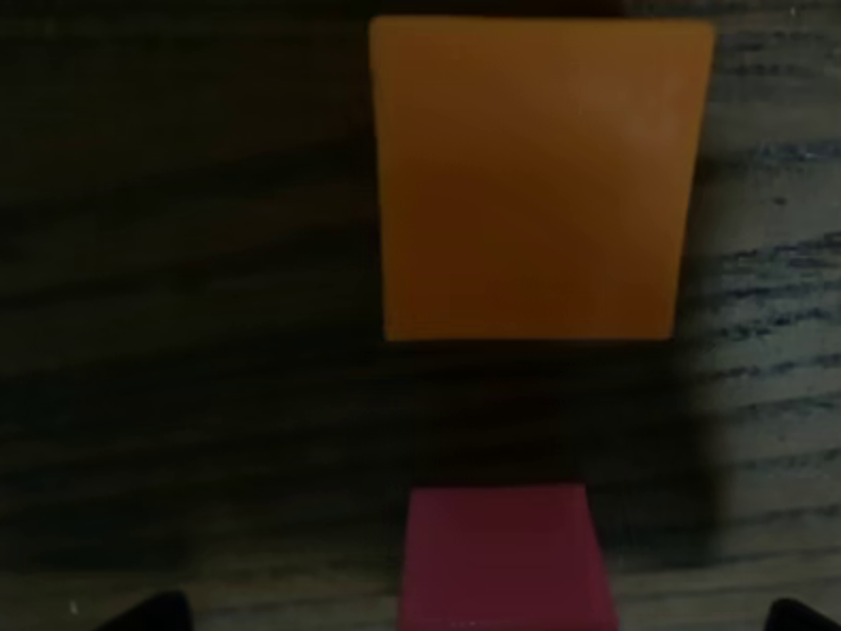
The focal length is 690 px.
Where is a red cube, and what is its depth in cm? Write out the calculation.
Position in the image: (505, 619)
Endpoints: (398, 624), (617, 619)
Size in pixels = √((617 - 398)² + (624 - 619)²) = 219 px
Real size ≈ 2.5 cm
Distance from the camera = focal length × real size / size in pixels = 690 × 2.5 / 219 = 7.9 cm
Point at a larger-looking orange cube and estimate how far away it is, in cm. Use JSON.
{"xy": [535, 175], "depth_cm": 5.7}
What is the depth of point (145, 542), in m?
0.10
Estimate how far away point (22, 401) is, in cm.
9.3
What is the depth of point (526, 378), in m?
0.09
